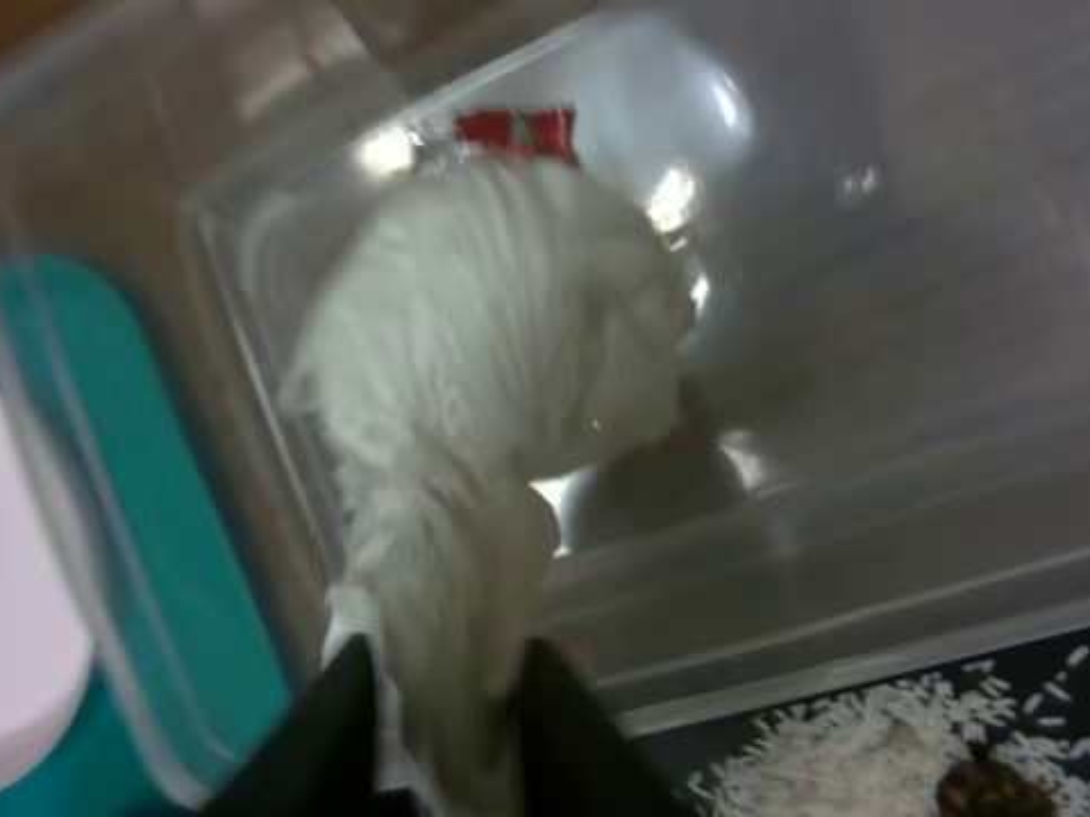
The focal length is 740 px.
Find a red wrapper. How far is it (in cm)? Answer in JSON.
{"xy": [521, 135], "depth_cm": 24.1}
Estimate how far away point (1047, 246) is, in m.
0.21
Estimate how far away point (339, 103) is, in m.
0.25
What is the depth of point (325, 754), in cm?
6.3
